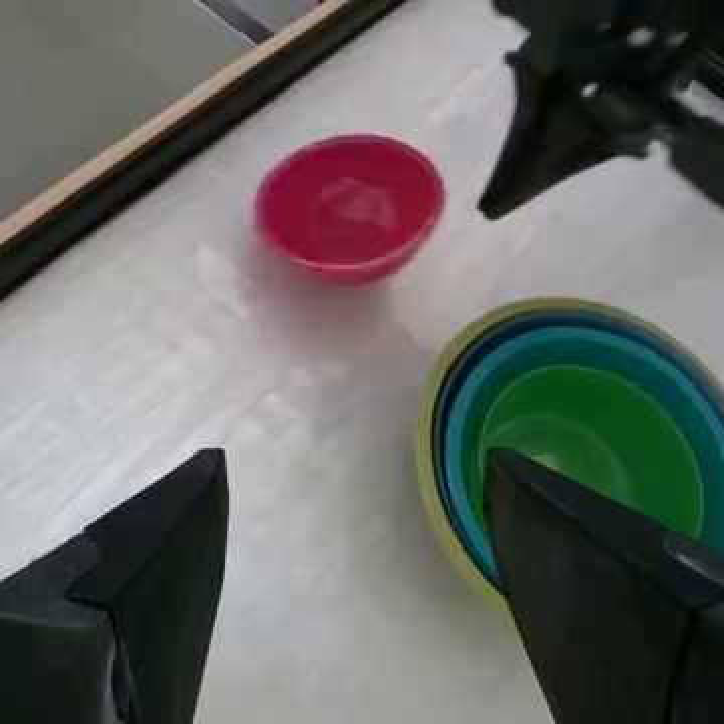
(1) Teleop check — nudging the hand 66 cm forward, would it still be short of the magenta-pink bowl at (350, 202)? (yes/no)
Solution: no
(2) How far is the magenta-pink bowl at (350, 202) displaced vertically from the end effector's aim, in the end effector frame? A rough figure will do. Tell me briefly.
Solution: Just 1 cm up.
